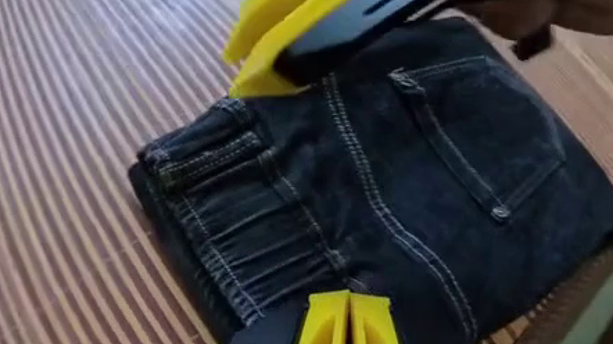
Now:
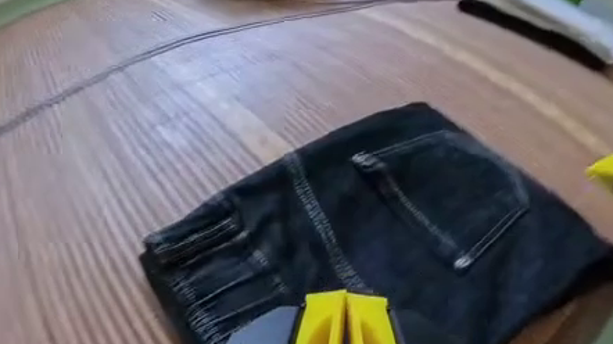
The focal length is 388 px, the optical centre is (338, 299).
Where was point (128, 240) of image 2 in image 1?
[114, 144]
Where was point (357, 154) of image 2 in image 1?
[394, 71]
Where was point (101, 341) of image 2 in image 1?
[83, 269]
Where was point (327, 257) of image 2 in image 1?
[362, 191]
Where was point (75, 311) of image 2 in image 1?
[49, 230]
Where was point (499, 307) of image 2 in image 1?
[532, 262]
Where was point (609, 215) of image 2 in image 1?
out of view
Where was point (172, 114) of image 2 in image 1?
out of view
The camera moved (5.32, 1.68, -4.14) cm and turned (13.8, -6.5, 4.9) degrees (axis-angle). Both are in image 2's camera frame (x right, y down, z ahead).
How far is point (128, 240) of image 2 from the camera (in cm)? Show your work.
In image 1: (114, 144)
Lens distortion: too large to triangulate
Estimated depth ≈ 35.8 cm
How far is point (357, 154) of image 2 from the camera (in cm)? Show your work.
In image 1: (394, 71)
Lens distortion: too large to triangulate
Estimated depth ≈ 39.2 cm
